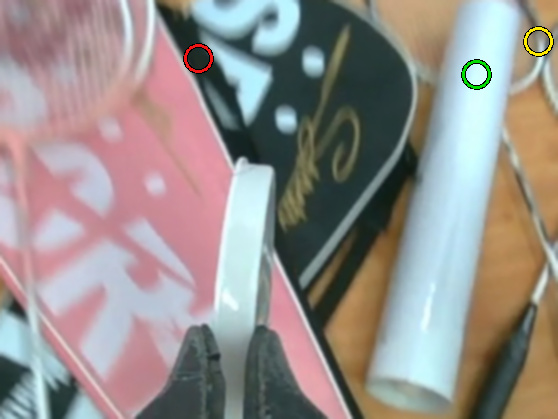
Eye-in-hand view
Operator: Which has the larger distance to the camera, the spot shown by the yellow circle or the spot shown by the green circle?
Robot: the spot shown by the yellow circle
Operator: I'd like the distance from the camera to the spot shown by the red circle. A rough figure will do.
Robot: approximately 0.65 meters
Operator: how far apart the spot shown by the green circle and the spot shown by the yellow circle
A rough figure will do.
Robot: approximately 0.19 meters
